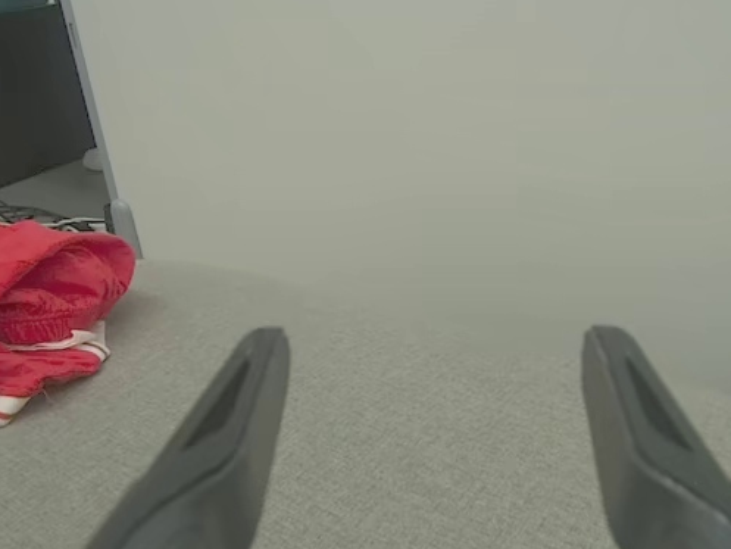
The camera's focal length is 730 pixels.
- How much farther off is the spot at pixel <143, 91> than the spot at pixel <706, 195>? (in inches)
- Depth difference is 17.2 in.
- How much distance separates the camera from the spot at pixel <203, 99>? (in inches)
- That's 39.3 in.
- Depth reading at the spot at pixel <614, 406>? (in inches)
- Estimated at 3.5 in.
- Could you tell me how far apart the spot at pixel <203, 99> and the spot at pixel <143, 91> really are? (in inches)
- Estimated: 4.9 in.
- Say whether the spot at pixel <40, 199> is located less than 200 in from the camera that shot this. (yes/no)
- yes
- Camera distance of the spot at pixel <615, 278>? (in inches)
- About 28.5 in.
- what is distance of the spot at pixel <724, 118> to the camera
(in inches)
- 23.6 in or so.
